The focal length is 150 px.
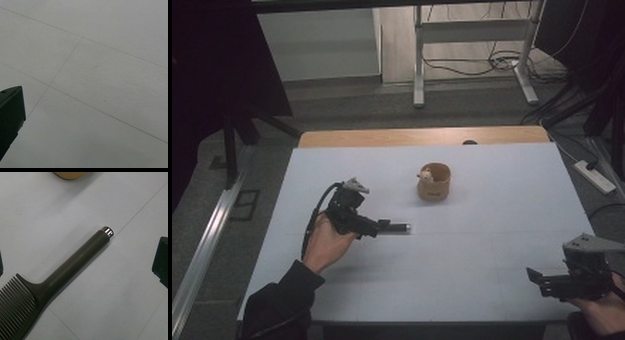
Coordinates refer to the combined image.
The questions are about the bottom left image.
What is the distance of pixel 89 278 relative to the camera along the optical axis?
179 millimetres

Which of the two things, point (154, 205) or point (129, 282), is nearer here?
point (129, 282)

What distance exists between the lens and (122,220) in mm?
217

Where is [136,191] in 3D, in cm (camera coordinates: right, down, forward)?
(7.9, -9.8, 24.0)

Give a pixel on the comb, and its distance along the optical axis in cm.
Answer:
[35,294], 15.0 cm

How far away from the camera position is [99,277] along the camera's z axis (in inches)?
7.17

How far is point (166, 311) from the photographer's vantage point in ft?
0.615

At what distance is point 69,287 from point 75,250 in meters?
0.047

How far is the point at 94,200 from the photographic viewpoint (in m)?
0.218

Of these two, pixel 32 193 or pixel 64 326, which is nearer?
pixel 64 326

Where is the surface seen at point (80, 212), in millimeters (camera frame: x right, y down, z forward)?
(-5, -59, 207)

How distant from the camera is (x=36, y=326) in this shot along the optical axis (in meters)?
0.150

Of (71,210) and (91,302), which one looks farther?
(71,210)

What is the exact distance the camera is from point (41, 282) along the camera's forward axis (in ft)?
0.513

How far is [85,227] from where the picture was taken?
0.657 feet

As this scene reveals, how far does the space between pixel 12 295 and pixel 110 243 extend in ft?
0.435

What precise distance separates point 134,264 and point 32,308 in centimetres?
13.3

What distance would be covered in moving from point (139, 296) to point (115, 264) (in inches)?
1.79
